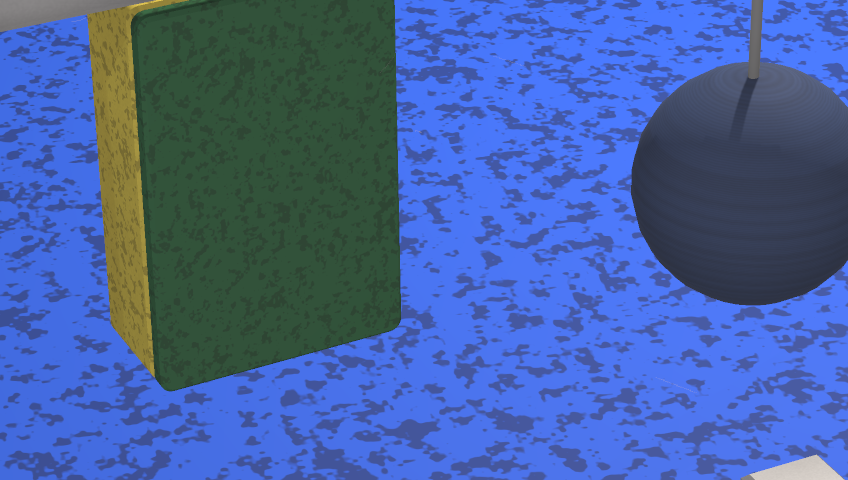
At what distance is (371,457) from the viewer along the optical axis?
3.317ft

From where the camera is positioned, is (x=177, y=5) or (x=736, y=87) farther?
(x=736, y=87)

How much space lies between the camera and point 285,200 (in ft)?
2.460

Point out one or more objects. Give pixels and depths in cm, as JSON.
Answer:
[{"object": "ball", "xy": [746, 184], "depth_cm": 78.7}]

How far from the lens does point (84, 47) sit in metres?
1.294

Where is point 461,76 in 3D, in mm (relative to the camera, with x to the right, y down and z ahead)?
(16, -69, 1266)

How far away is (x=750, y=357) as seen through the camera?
1.066 metres

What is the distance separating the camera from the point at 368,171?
29.83 inches

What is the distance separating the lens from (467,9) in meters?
1.325

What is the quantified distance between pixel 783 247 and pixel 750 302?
26mm

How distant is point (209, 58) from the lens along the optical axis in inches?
28.38

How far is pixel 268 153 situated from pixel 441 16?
58.5 centimetres

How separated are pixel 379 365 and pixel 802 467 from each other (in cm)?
16.5

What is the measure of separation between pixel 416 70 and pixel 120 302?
0.512 metres

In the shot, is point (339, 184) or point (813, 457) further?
point (813, 457)

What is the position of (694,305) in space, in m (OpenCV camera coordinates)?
(0.100, 0.024, 1.098)

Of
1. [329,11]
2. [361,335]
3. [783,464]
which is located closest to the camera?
[329,11]

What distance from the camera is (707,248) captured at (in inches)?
31.30
